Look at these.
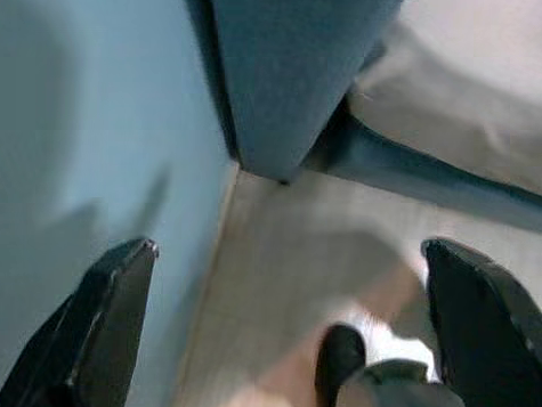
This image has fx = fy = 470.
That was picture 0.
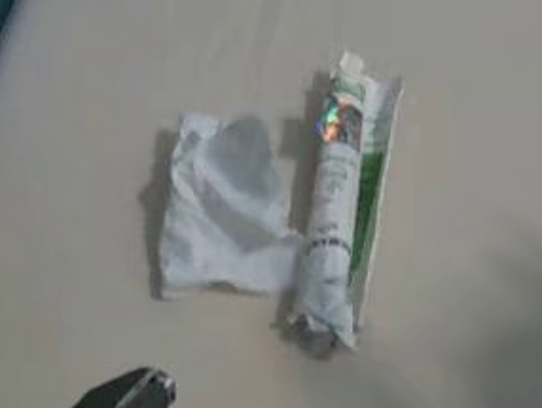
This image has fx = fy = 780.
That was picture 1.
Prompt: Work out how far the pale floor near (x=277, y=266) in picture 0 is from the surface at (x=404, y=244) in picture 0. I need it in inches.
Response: 7

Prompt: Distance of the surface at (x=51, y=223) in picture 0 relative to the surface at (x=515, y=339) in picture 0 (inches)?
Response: 5

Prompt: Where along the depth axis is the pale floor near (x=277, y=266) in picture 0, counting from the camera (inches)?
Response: 27

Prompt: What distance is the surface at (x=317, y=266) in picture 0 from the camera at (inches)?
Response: 27

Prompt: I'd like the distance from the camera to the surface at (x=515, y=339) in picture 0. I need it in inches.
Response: 3

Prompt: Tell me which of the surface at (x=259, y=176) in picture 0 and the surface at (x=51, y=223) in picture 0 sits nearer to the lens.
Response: surface at (x=51, y=223) in picture 0

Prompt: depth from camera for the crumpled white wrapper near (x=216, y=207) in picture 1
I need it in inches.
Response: 13

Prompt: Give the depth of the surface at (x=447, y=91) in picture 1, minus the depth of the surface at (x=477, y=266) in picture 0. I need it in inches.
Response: 11

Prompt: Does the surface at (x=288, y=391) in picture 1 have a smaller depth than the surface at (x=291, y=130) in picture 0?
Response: yes

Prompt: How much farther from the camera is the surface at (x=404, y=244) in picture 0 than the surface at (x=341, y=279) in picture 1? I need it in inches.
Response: 15

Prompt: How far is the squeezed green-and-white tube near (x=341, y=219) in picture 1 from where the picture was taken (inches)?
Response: 13

